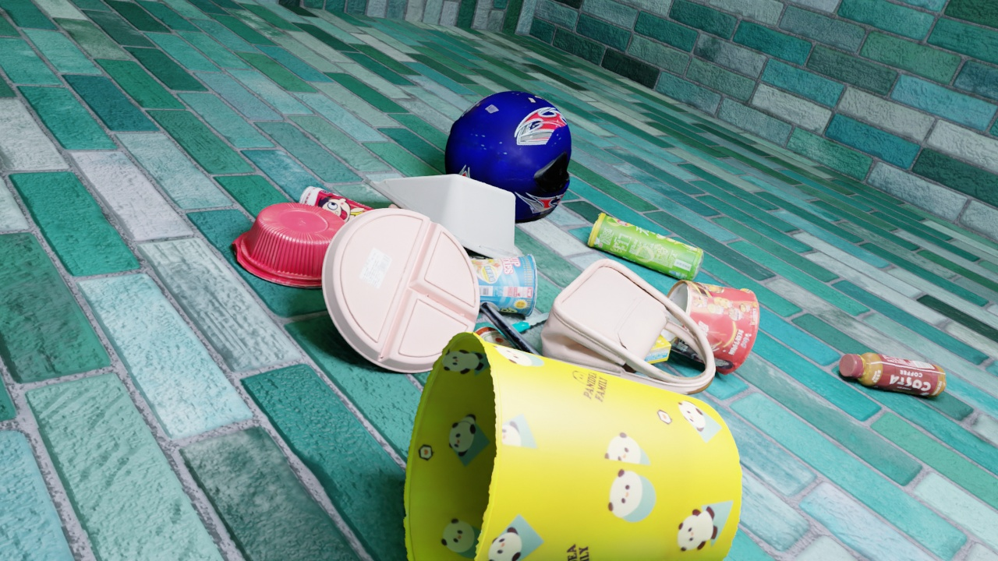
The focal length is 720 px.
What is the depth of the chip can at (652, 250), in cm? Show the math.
Opposite edges: (592, 228), (699, 267)
Real size parallel to the image plane ≈ 22.6 cm
Size in pixels = sqrt((699 - 592)^2 + (267 - 228)^2) = 114 px
Depth = focal length * real size / size in pixels = 720 * 22.6 / 114 = 142.7 cm
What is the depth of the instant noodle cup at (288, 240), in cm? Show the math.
Opposite edges: (232, 244), (321, 277)
Real size parallel to the image plane ≈ 14.5 cm
Size in pixels = sqrt((321 - 232)^2 + (277 - 244)^2) = 95 px
Depth = focal length * real size / size in pixels = 720 * 14.5 / 95 = 109.9 cm
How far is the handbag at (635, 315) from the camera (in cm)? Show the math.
Opposite edges: (544, 325), (715, 372)
Real size parallel to the image plane ≈ 24.8 cm
Size in pixels = sqrt((715 - 544)^2 + (372 - 325)^2) = 177 px
Depth = focal length * real size / size in pixels = 720 * 24.8 / 177 = 100.9 cm
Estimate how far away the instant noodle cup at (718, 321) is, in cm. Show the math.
Opposite edges: (721, 286), (722, 374)
Real size parallel to the image plane ≈ 13.5 cm
Size in pixels = sqrt((722 - 721)^2 + (374 - 286)^2) = 88 px
Depth = focal length * real size / size in pixels = 720 * 13.5 / 88 = 110.5 cm
